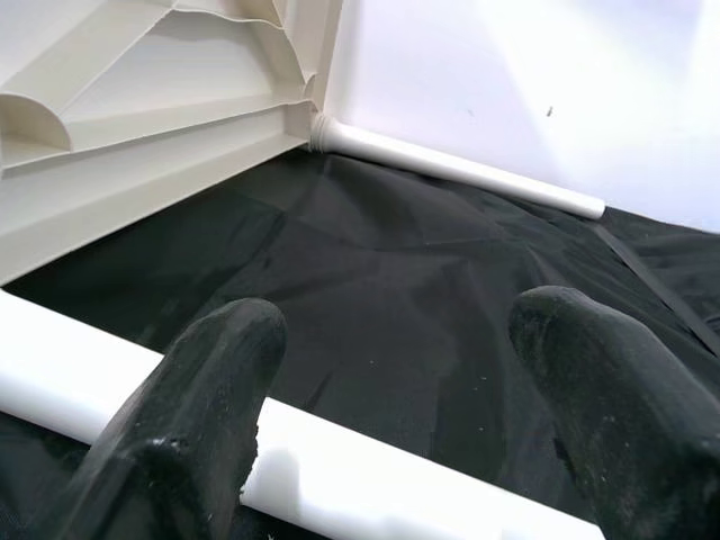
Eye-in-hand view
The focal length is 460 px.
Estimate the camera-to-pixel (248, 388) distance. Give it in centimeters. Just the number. 7.7
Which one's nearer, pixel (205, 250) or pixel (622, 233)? pixel (205, 250)
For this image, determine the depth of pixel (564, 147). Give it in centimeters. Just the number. 61.1
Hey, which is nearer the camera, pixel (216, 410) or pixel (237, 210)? pixel (216, 410)
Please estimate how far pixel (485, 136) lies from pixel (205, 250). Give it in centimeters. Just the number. 46.7
